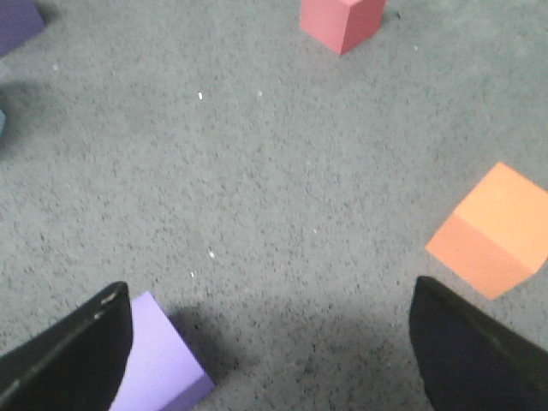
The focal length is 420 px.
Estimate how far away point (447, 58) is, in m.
0.44
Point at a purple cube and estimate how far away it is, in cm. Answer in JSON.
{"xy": [21, 21], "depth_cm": 42.7}
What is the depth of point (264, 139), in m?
0.38
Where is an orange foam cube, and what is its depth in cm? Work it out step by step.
Location: (491, 241)
Endpoints: (465, 279), (538, 186)
Size in the image = sqrt((538 - 465)^2 + (279 - 186)^2) = 118 px
True size ≈ 8.2 cm
Depth = focal length * true size / size in the image = 420 * 8.2 / 118 = 29.2 cm
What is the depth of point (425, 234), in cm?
34.0
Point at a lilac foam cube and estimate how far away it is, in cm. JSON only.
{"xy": [164, 377], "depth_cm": 22.7}
